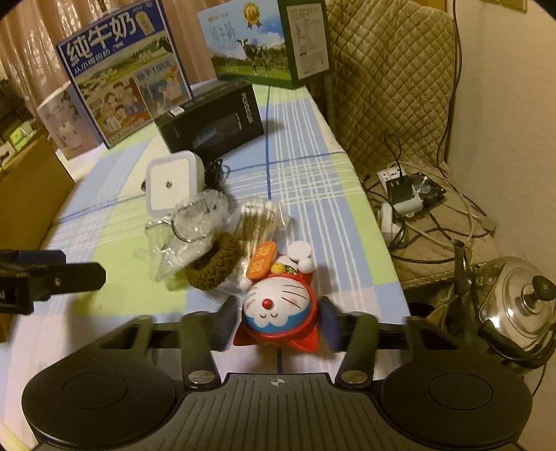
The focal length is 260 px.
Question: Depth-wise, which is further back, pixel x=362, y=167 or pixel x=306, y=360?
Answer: Between pixel x=362, y=167 and pixel x=306, y=360, the more distant from the lens is pixel x=362, y=167.

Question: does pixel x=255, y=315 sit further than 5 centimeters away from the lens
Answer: Yes

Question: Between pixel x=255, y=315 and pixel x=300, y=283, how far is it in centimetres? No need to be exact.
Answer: The estimated distance from pixel x=255, y=315 to pixel x=300, y=283 is 3 centimeters.

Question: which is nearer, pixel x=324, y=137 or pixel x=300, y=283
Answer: Comparing pixel x=324, y=137 and pixel x=300, y=283, the smaller distance from the camera belongs to pixel x=300, y=283.

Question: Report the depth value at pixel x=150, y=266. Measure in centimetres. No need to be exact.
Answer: In camera coordinates, pixel x=150, y=266 has a depth of 21 centimeters.

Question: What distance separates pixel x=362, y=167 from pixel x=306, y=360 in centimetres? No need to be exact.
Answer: Measured point to point, pixel x=362, y=167 and pixel x=306, y=360 are 68 centimeters apart.

